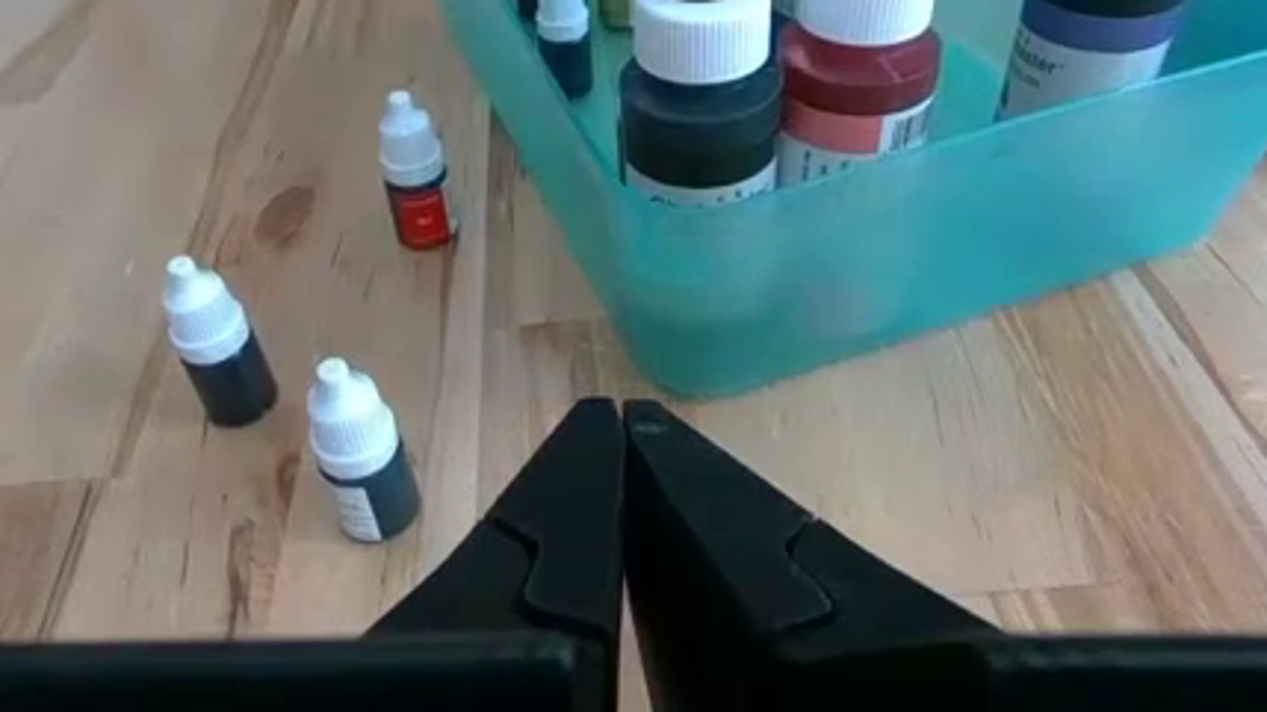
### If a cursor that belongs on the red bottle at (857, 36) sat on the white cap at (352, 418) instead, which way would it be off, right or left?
Left.

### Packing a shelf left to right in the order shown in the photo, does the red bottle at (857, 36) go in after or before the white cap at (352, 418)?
After.

